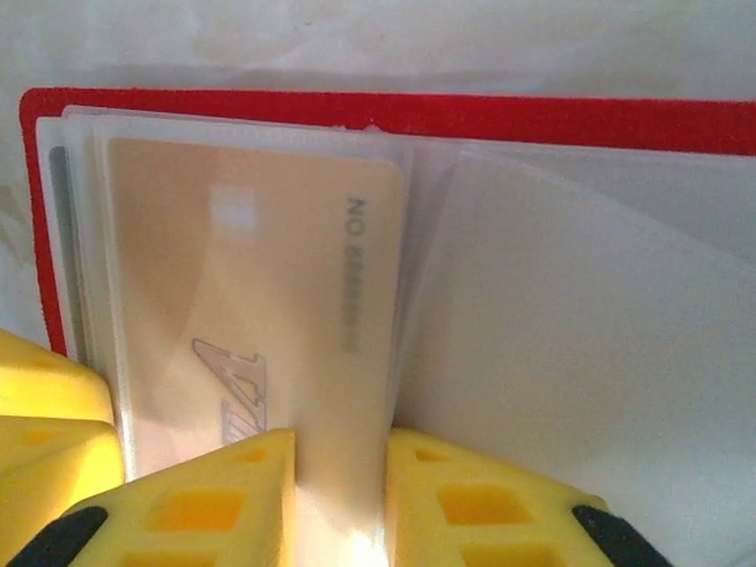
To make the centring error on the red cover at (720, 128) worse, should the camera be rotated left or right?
Left.
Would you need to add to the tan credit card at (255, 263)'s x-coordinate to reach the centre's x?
Yes.
